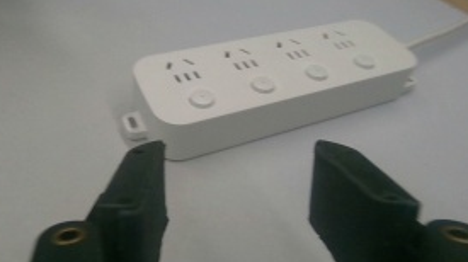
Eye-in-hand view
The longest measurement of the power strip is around 20.9 cm.
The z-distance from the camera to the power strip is 22.4 cm.
